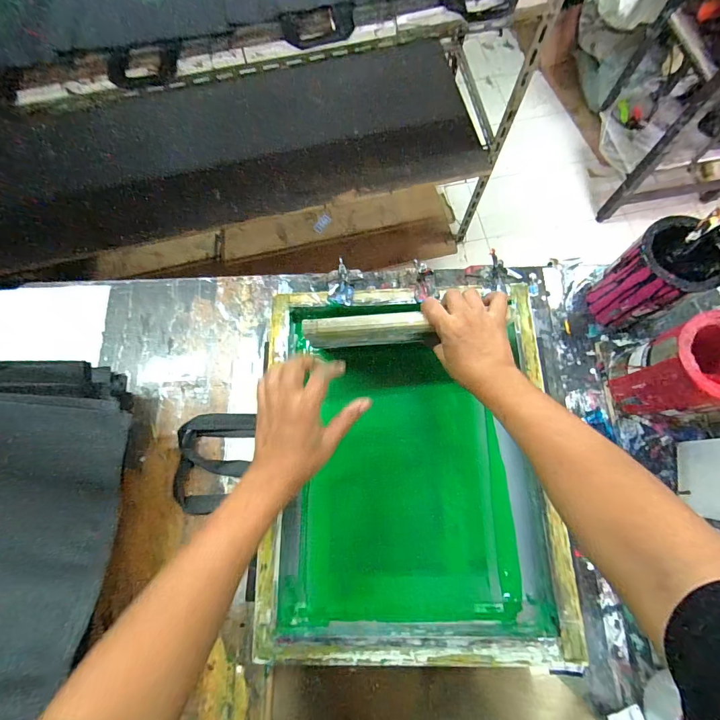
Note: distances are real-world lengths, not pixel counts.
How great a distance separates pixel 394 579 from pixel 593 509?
0.998ft

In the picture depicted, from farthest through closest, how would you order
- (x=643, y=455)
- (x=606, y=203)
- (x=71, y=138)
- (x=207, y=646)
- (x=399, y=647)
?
(x=606, y=203), (x=71, y=138), (x=643, y=455), (x=399, y=647), (x=207, y=646)

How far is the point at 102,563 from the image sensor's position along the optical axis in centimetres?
47.3

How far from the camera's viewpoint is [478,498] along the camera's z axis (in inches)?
20.98

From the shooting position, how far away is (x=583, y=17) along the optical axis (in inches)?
65.08

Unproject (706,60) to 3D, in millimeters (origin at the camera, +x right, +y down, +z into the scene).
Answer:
(935, -810, 1017)

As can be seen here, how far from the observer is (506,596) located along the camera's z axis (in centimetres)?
49.9

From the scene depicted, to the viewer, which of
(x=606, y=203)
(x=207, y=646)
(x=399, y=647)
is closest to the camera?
(x=207, y=646)

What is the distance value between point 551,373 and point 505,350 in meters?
0.18

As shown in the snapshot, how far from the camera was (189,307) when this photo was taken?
660mm

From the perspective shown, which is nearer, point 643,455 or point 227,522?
point 227,522

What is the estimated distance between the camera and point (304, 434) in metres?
0.39

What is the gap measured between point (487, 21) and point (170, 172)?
82.8cm

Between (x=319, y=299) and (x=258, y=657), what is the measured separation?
48.3 cm

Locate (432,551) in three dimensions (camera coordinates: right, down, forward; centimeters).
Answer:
(10.1, 26.8, 52.9)

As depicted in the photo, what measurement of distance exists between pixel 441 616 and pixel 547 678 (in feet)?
0.55

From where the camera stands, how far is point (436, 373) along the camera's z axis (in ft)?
1.88

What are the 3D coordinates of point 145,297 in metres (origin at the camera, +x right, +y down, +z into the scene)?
(-0.379, -0.110, 0.665)

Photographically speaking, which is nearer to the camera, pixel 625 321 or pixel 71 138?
pixel 625 321

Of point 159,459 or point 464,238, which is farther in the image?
point 464,238

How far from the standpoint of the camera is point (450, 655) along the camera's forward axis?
17.87 inches

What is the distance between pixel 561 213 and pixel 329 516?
175.1 centimetres

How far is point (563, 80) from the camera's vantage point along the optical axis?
6.131 ft
